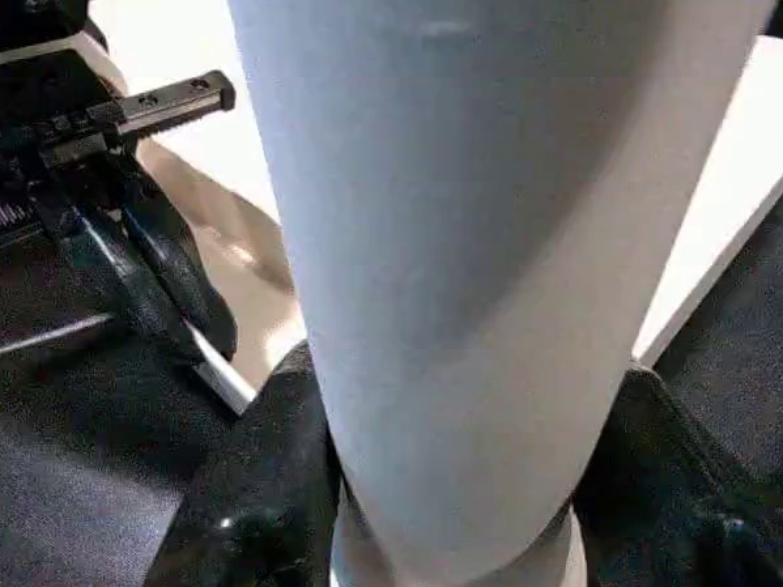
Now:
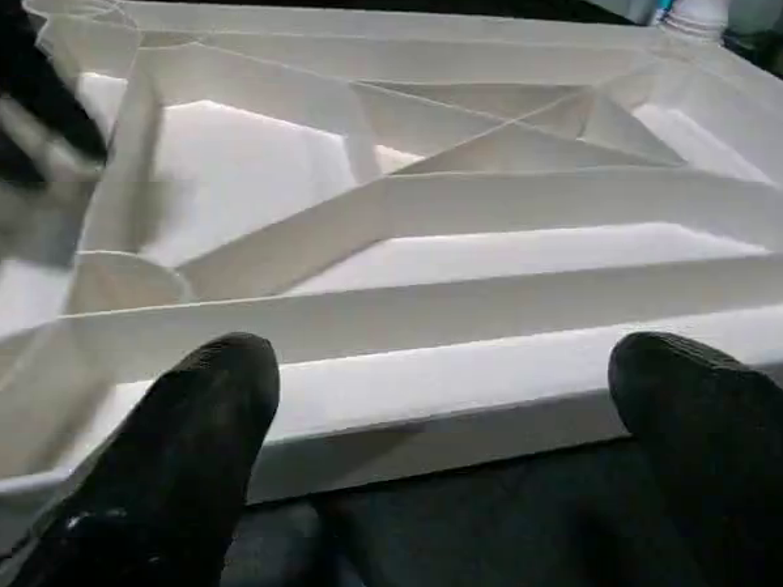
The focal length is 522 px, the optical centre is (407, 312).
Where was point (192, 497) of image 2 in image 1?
on the gripper
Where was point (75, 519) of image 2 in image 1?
on the gripper
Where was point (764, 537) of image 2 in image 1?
on the gripper
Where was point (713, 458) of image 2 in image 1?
on the gripper
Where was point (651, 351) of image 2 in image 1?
on the gripper
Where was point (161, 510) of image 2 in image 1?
on the gripper
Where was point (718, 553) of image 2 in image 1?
on the gripper
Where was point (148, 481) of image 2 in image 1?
on the gripper
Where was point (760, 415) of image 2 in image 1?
on the gripper
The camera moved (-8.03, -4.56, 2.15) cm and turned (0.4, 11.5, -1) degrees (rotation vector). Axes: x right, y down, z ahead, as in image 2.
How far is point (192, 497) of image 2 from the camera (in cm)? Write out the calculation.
Match in image 1: it moves with the camera, so can't triangulate
Depth by eye ≈ 6.8 cm
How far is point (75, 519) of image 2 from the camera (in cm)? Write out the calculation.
Match in image 1: it moves with the camera, so can't triangulate
Depth by eye ≈ 5.4 cm
